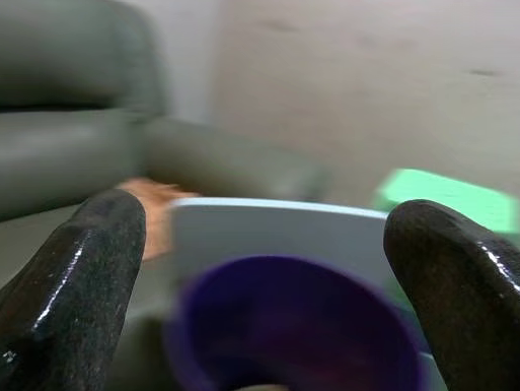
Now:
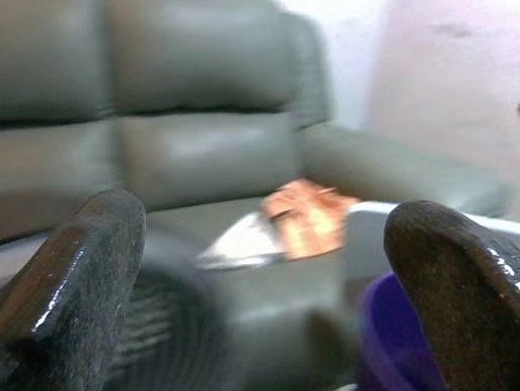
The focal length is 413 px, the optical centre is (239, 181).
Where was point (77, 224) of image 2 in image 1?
on the gripper
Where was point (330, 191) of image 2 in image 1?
[170, 188]
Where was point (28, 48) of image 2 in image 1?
out of view
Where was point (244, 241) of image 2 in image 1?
hidden
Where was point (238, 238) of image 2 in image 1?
hidden
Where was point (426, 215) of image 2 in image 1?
on the gripper
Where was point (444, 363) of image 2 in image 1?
on the gripper
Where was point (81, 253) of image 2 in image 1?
on the gripper
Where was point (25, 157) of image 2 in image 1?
out of view
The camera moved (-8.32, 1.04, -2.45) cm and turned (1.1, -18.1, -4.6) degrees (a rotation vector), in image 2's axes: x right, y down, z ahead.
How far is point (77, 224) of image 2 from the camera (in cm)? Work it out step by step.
Same point in image 1: it moves with the camera, so can't triangulate
Depth by eye ~ 7.6 cm
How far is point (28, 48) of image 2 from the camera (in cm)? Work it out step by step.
Same point in image 1: out of view, so can't triangulate
Depth by eye ~ 88.4 cm
